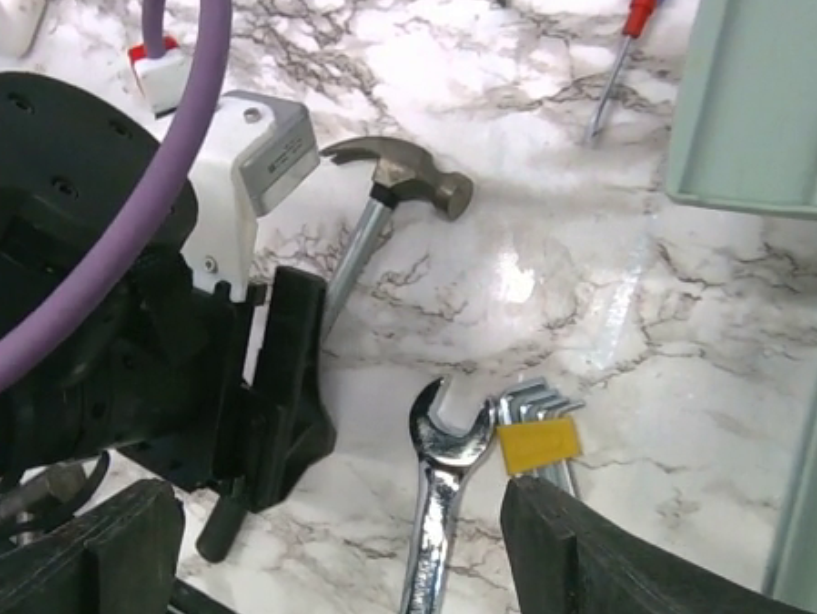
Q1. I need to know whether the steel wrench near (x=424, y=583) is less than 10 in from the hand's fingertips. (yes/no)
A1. yes

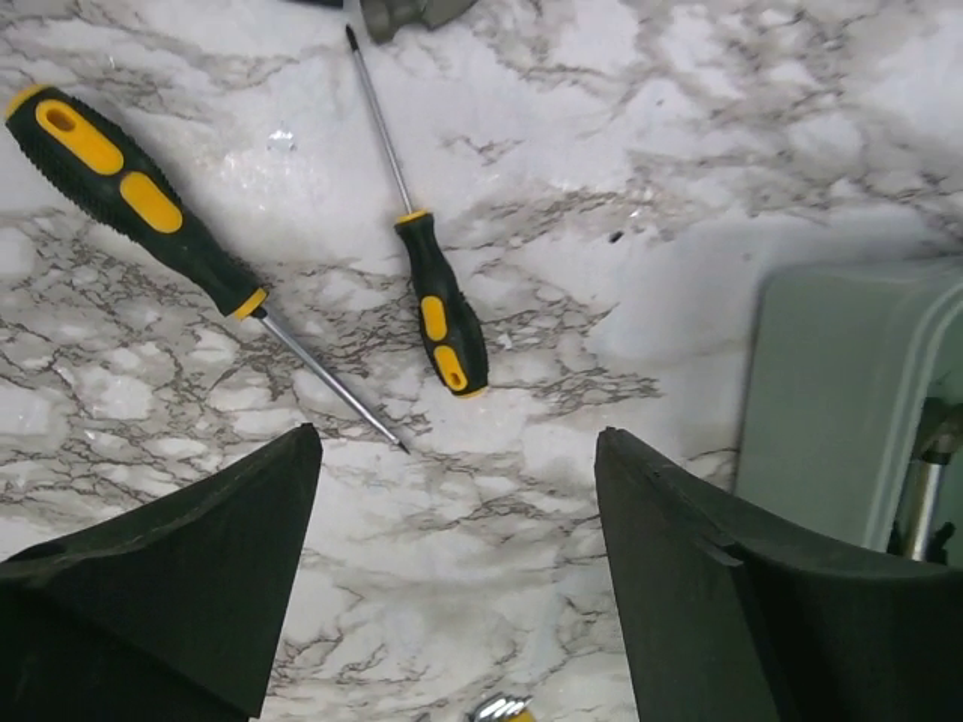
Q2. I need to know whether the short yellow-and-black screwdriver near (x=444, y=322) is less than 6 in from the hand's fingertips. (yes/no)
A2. yes

